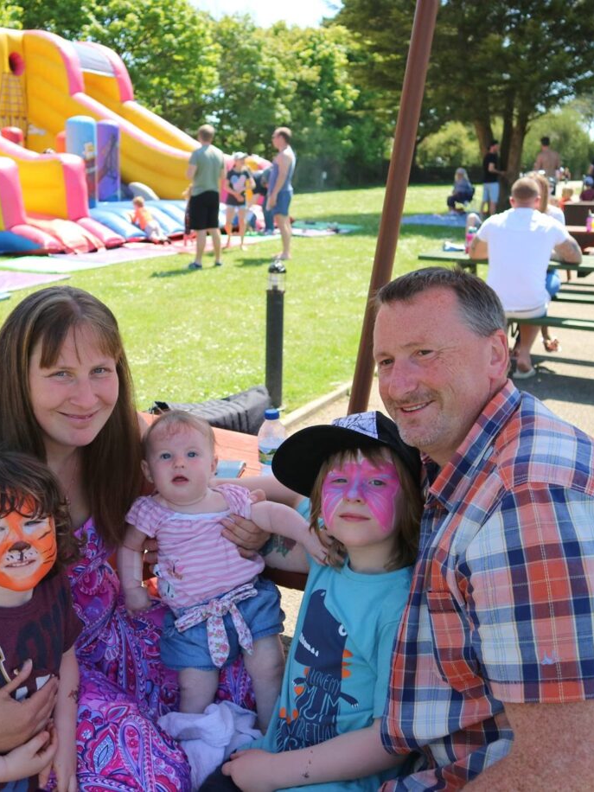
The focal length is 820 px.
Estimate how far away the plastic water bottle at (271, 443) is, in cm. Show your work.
Edges: (280, 411), (261, 473)
Actual size ≈ 27.9 cm
Size in the image = sqrt((280 - 261)^2 + (473 - 411)^2) = 65 px
Distance = focal length * actual size / size in the image = 820 * 27.9 / 65 = 352.0 cm
